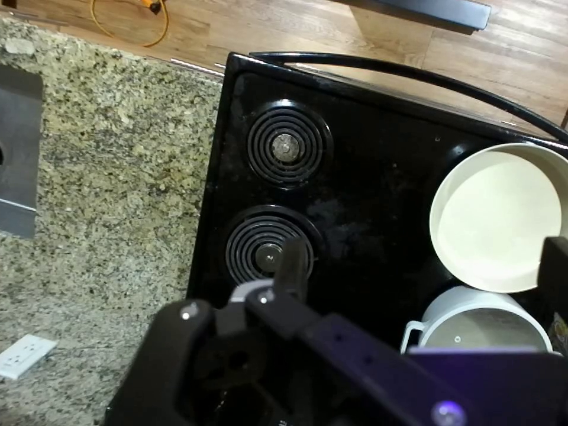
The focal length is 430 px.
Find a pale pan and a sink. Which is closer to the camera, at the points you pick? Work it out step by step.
Pale pan: at (501, 213), depth ≈ 81.9 cm
Sink: at (15, 118), depth ≈ 91.1 cm
Comparison: 81.9 < 91.1
Answer: pale pan
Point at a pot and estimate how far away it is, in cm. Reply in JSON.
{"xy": [483, 334], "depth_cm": 81.6}
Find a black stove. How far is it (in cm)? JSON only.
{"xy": [377, 178], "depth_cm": 82.8}
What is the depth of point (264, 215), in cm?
86.0
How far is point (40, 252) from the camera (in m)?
0.971
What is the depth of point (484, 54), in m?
1.555
